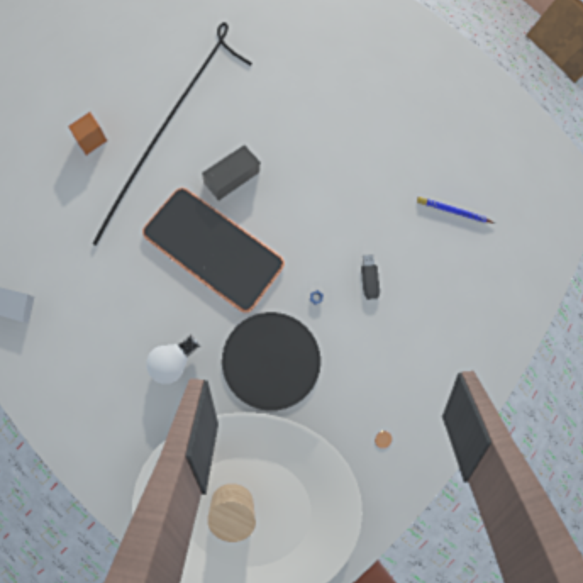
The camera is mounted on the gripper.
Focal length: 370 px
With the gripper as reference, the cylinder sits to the left.
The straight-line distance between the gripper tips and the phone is 295 millimetres.
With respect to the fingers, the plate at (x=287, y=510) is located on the left.
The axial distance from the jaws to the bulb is 170 millimetres.
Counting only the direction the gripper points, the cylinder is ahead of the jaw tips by 68 millimetres.
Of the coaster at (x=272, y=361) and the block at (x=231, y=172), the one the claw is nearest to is the coaster.
